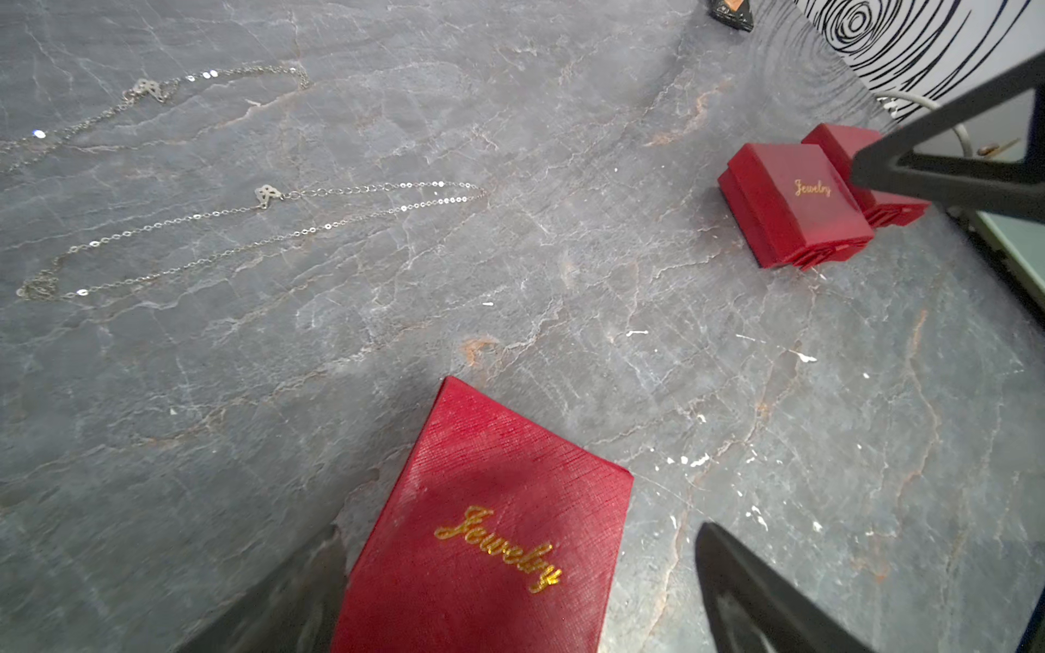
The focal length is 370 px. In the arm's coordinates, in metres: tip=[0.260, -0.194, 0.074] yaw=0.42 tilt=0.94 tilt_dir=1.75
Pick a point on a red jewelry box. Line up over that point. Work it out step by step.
Red jewelry box: pixel (487, 561)
Going straight down, the gripper lands at: (487, 530)
Gap right in the image ≈ 0.001 m
Gap up in the image ≈ -0.008 m
Image right, in the arm's axes = (cos(yaw), sin(yaw)) = (cos(0.42), sin(0.42)) = (0.913, 0.408)
Image up, in the arm's axes = (-sin(yaw), cos(yaw)) = (-0.408, 0.913)
Move = gap right × image right + gap up × image up = 0.001 × (0.913, 0.408) + (-0.008) × (-0.408, 0.913) = (0.004, -0.007) m
New position = tip + move = (0.260, -0.194) + (0.004, -0.007) = (0.264, -0.201) m
Distance to move = √(0.004² + (-0.007)²) = 0.008 m
Lined up to begin with (within 0.02 m)? 0.008 < 0.02, so yes
